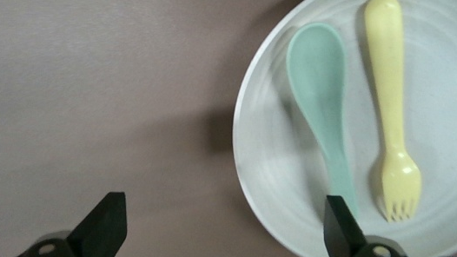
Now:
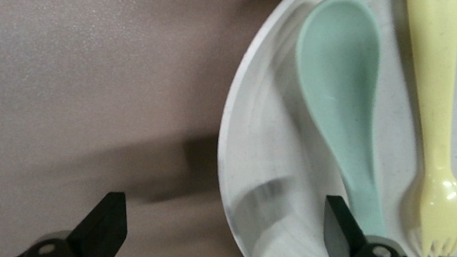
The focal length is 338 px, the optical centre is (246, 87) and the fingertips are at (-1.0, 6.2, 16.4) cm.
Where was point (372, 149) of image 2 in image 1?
[343, 131]
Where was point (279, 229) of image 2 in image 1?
[275, 191]
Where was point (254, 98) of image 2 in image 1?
[258, 93]
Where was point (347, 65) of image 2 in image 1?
[324, 70]
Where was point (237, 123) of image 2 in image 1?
[246, 111]
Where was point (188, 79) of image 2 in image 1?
[211, 79]
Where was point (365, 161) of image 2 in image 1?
[338, 139]
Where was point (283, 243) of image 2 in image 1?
[279, 202]
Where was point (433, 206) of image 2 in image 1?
[394, 177]
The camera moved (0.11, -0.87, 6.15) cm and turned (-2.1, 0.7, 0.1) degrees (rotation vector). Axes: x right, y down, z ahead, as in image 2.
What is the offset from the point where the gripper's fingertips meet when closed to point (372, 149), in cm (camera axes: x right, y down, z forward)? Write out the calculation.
In image 1: (343, 131)
Lens distortion: small
Corrected for the turn = (343, 131) rotated by (2.1, -0.7, -0.1) degrees = (338, 118)
Disparity in x = 338 − 372 = -34 px
Pixels from centre = 338 − 246 = 92 px
Depth = (focal length × move right − pixels from centre × move ahead) ÷ disparity = (338 × 0.11 − 92 × 6.15) ÷ (-34) = (37.18 − 565.8) ÷ (-34) = -528.62 ÷ (-34) = 15.5 cm
Right of the camera = (x − centre x) × depth ÷ focal length = (372 − 246) × 15.5 ÷ 338 = 5.8 cm
Down from the camera = (y − centre y) × depth ÷ focal length = (149 − 87) × 15.5 ÷ 338 = 2.8 cm
Offset = (right, down, depth) − fingertips = (5.8, 2.8, 15.5) − (-1.0, 6.2, 16.4) = (6.8, -3.4, -0.9) cm
If I closed now, would that point be between the fingertips? no
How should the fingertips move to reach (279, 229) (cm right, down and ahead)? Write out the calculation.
In image 1: (275, 191)
Lens distortion: small
Corrected for the turn = (275, 191) rotated by (2.1, -0.7, -0.1) degrees = (271, 177)
Disparity in y = 177 − 229 = -52 px
Pixels from centre = 177 − 87 = 90 px
Depth = (focal length × move down − pixels from centre × move ahead) ÷ disparity = (338 × (-0.87) − 90 × 6.15) ÷ (-52) = (-294.06 − 553.5) ÷ (-52) = -847.56 ÷ (-52) = 16.3 cm
Right of the camera = (x − centre x) × depth ÷ focal length = (279 − 246) × 16.3 ÷ 338 = 1.6 cm
Down from the camera = (y − centre y) × depth ÷ focal length = (229 − 87) × 16.3 ÷ 338 = 6.8 cm
Offset = (right, down, depth) − fingertips = (1.6, 6.8, 16.3) − (-1.0, 6.2, 16.4) = (2.6, 0.6, -0.1) cm
If I closed now, would that point be between the fingertips? maybe
